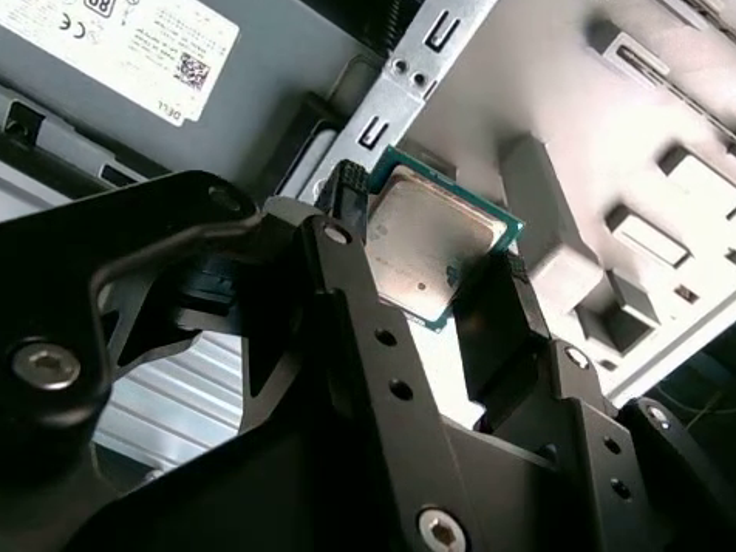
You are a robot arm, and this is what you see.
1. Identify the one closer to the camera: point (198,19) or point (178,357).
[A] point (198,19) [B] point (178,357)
A
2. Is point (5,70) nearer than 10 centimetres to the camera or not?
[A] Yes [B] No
B
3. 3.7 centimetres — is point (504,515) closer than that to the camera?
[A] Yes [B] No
B
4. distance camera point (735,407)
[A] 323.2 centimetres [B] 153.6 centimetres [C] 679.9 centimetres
B
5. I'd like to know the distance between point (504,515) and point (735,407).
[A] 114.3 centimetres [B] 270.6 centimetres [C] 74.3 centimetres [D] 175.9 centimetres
D
